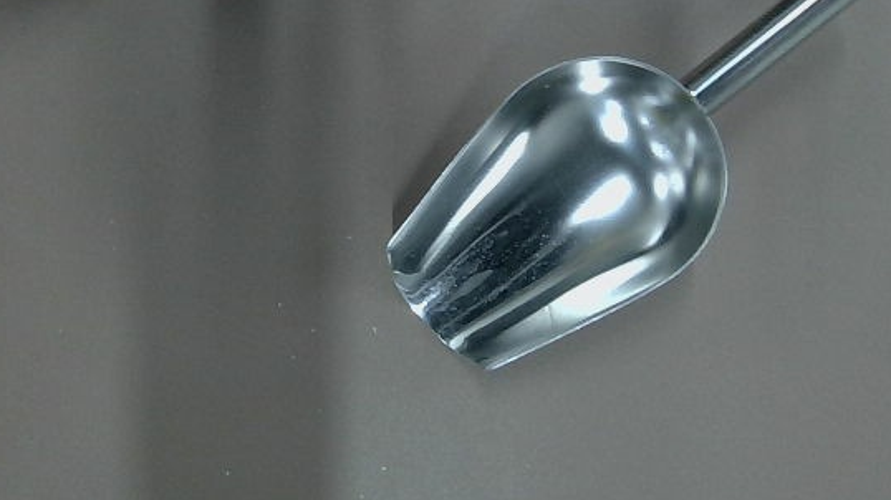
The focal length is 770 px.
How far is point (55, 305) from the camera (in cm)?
34.3
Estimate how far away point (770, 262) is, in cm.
34.5
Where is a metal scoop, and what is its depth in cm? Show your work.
Location: (565, 216)
Opposite edges: (619, 56), (713, 230)
Span in pixels = sqrt((713 - 619)^2 + (230 - 56)^2) = 198 px
True span ≈ 7.8 cm
Distance from the camera = focal length * true span / span in pixels = 770 * 7.8 / 198 = 30.3 cm
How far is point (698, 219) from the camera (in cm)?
30.6
